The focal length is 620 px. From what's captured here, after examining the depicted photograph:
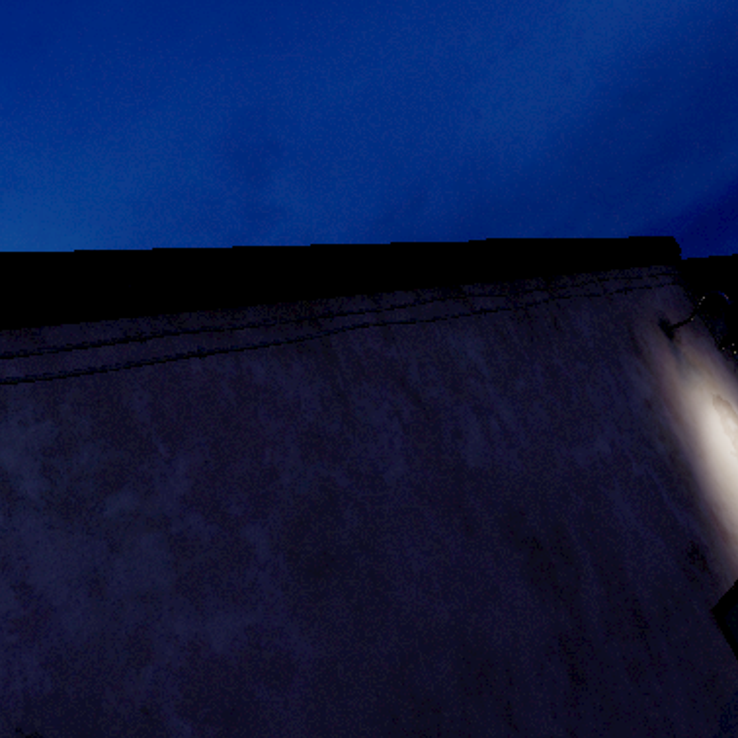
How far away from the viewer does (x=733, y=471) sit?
5139 millimetres

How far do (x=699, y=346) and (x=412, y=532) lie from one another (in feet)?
13.4

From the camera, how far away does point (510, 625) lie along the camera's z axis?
9.97 ft

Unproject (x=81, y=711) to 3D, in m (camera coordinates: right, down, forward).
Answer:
(-0.83, 0.97, 1.82)

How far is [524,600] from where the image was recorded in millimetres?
3160

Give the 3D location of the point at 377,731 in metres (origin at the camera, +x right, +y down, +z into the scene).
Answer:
(0.01, 1.28, 2.41)

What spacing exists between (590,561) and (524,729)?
3.37 feet

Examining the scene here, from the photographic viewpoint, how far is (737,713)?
12.7ft

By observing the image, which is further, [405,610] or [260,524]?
[405,610]

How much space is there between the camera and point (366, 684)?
2.45 m

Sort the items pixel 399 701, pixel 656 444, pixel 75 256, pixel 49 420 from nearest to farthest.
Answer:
pixel 49 420
pixel 75 256
pixel 399 701
pixel 656 444

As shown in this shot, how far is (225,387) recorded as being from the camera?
99.9 inches

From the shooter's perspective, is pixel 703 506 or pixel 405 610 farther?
pixel 703 506

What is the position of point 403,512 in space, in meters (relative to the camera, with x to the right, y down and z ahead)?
(0.13, 0.62, 2.89)

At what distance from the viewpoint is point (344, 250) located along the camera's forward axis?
322cm

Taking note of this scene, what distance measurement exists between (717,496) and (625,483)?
1105 millimetres

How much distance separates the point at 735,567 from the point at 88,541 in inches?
165

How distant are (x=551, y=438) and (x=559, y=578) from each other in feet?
2.62

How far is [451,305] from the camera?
3.76 meters

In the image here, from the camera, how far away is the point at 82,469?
206 centimetres

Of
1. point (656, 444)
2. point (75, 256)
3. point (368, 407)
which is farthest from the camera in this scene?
point (656, 444)

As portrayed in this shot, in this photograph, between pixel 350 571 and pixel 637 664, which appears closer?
pixel 350 571

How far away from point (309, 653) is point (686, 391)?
403 cm
